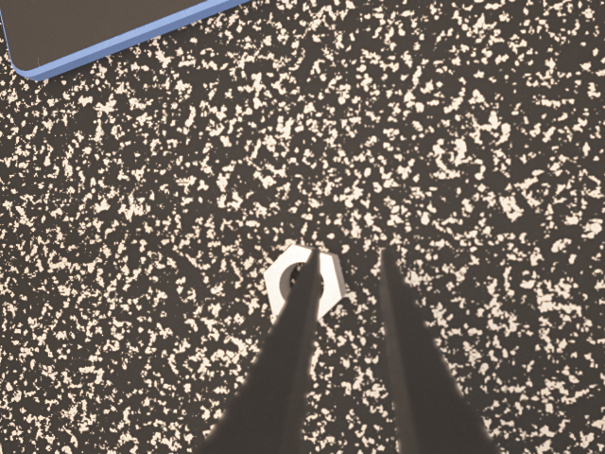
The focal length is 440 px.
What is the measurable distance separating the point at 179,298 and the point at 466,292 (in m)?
0.113

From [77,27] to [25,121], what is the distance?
0.049 meters

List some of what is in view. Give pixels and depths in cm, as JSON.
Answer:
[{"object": "nut", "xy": [284, 272], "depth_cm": 16.2}]

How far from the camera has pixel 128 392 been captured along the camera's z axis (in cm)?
18.9

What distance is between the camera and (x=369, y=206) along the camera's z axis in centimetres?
16.5

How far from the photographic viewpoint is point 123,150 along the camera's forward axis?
193 millimetres

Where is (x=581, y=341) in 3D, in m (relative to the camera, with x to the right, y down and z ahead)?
(0.096, 0.039, 0.145)

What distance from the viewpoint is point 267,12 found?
7.01 inches

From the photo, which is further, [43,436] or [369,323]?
[43,436]

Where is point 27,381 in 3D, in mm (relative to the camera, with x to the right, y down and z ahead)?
(-119, 67, 202)

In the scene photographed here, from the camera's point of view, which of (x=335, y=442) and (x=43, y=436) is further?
(x=43, y=436)

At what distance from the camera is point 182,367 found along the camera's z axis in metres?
0.183

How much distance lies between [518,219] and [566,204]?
17 millimetres

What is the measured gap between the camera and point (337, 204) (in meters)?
0.169

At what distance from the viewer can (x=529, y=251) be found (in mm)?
150

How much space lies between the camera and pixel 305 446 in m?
0.169
